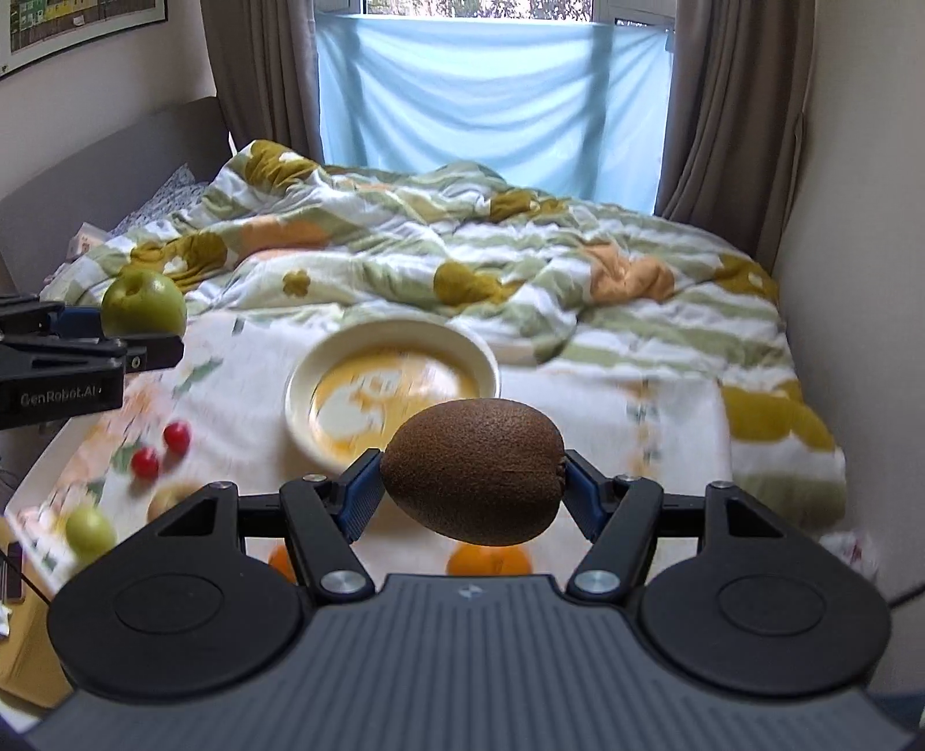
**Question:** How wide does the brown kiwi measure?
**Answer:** 2.1 in

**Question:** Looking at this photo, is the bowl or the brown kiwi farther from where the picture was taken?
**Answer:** The bowl

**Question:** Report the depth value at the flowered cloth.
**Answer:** 15.0 in

